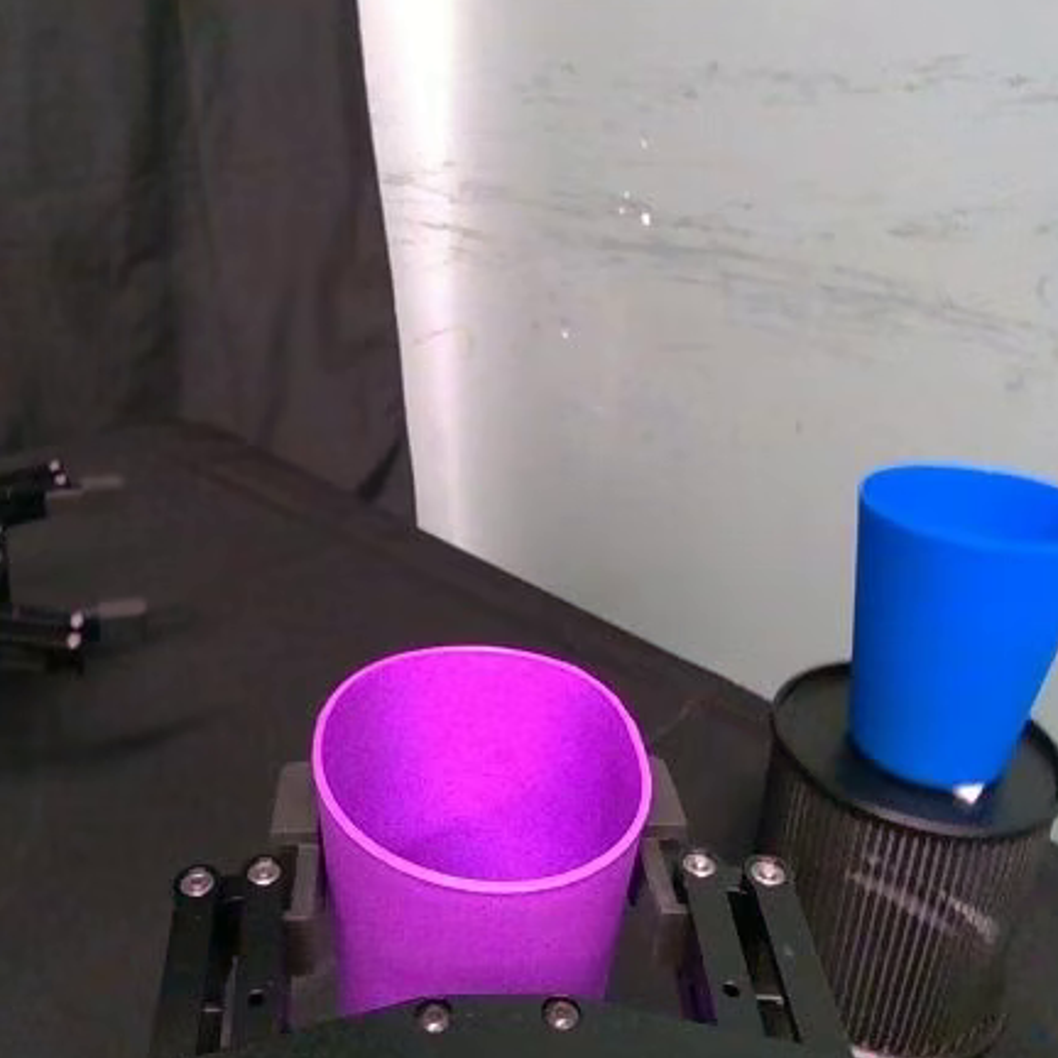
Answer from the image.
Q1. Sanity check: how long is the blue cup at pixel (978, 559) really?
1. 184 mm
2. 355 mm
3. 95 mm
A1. 3. 95 mm

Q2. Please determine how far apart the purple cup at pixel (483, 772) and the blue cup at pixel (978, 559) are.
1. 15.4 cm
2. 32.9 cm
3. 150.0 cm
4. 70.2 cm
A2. 1. 15.4 cm

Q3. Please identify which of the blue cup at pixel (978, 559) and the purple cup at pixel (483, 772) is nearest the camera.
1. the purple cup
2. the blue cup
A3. 1. the purple cup

